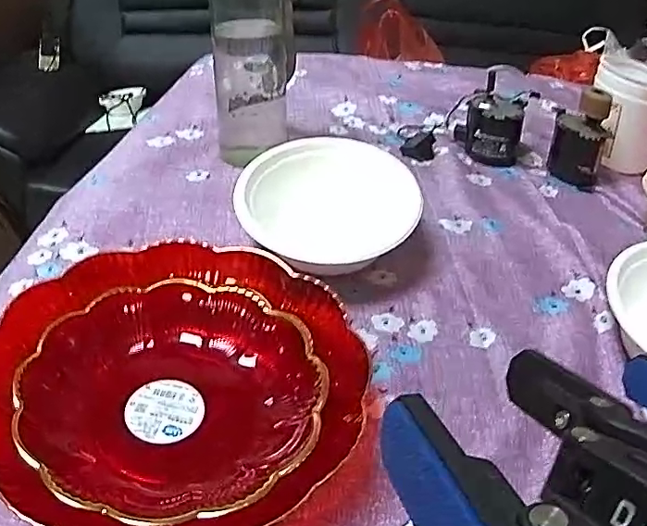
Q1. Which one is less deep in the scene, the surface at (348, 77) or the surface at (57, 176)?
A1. surface at (348, 77)

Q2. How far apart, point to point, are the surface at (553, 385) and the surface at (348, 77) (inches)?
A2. 24.7

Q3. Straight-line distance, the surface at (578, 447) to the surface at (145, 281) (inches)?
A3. 11.0

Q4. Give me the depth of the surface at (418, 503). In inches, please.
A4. 4.1

